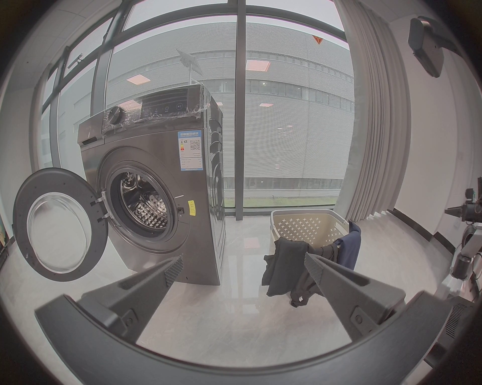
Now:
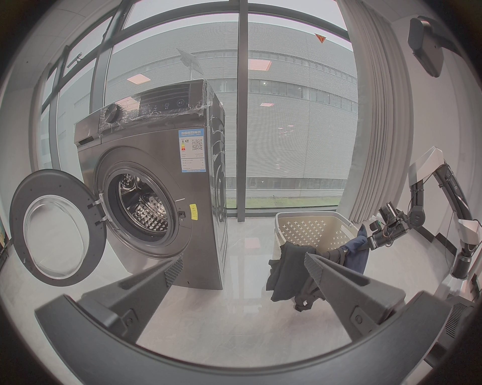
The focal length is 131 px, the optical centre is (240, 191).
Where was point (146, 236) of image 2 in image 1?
[147, 233]
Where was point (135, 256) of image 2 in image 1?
[135, 253]
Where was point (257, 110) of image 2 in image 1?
[256, 111]
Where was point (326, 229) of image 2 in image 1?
[321, 226]
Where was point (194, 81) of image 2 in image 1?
[192, 86]
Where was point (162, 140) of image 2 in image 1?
[162, 141]
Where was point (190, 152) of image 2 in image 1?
[188, 152]
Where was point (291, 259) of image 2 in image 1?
[285, 254]
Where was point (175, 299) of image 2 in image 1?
[173, 294]
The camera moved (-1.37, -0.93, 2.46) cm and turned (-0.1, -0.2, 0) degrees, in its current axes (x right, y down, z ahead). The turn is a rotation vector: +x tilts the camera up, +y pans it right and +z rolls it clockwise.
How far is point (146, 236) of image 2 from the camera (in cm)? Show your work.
In image 1: (147, 233)
Lens distortion: too large to triangulate
Estimated depth ≈ 47.0 cm
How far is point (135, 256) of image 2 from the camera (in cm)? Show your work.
In image 1: (135, 253)
Lens distortion: too large to triangulate
Estimated depth ≈ 47.4 cm
